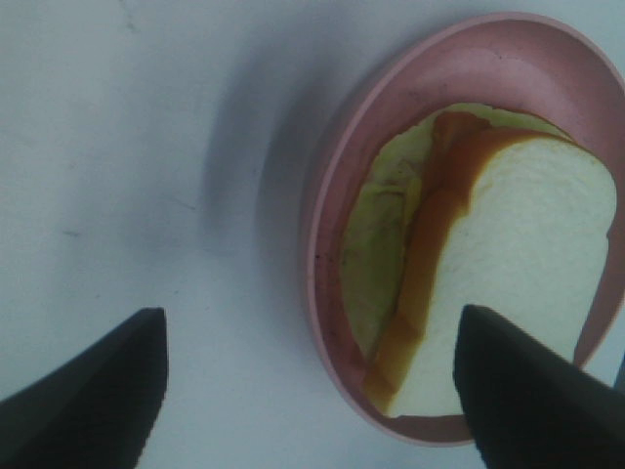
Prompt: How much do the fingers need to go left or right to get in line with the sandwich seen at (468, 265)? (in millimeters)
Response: Should be 68 millimeters right.

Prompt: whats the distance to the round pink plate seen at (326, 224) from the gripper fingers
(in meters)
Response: 0.11 meters away.

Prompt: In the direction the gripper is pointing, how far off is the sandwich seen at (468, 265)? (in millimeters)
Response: Roughly 83 millimeters.

